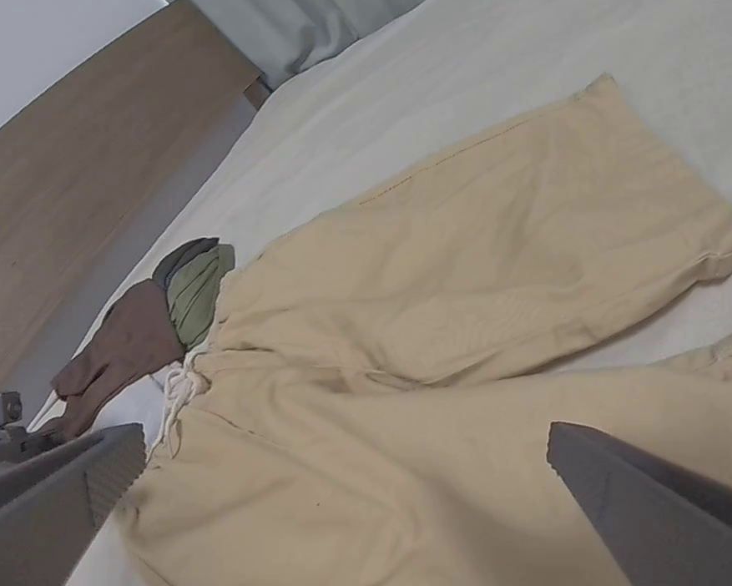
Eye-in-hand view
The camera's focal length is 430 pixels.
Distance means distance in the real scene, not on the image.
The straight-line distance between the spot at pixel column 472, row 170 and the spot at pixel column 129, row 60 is 1.166 meters.
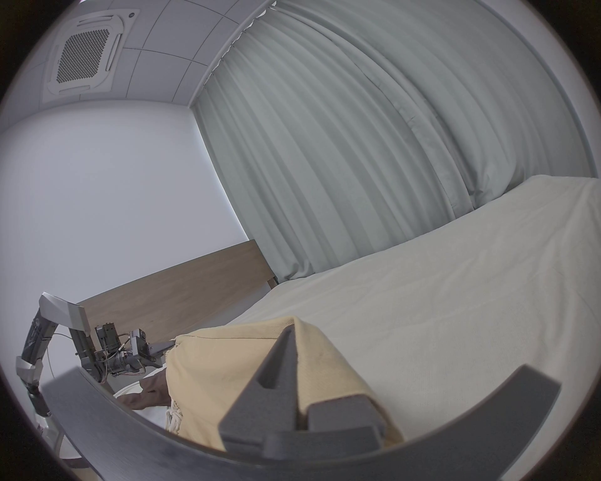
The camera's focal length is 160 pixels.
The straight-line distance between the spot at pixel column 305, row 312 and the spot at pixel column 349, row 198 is 0.683 meters.
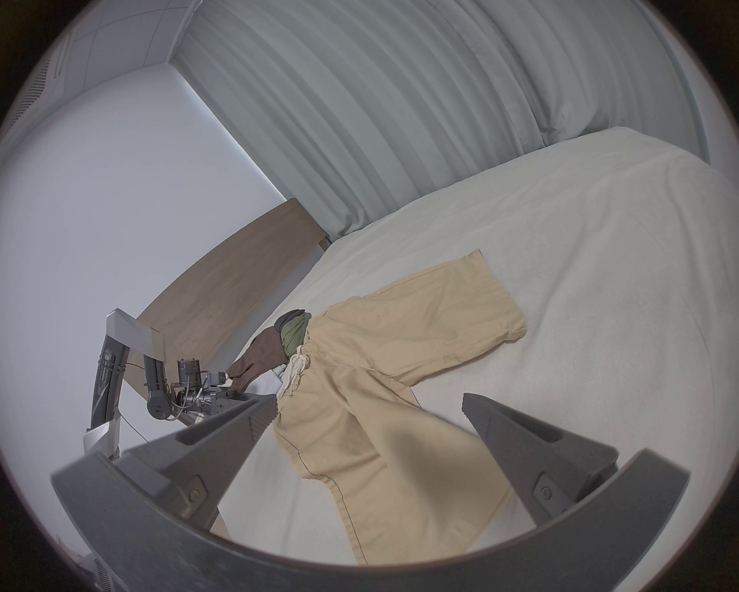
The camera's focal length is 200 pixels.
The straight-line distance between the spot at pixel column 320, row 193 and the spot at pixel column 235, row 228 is 0.606 meters.
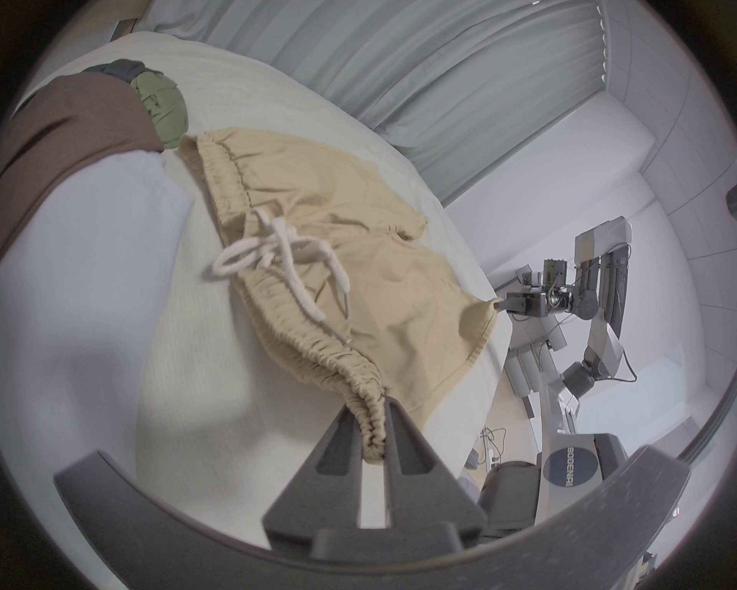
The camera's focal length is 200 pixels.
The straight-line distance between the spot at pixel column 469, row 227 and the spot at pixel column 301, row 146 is 2.188 meters.
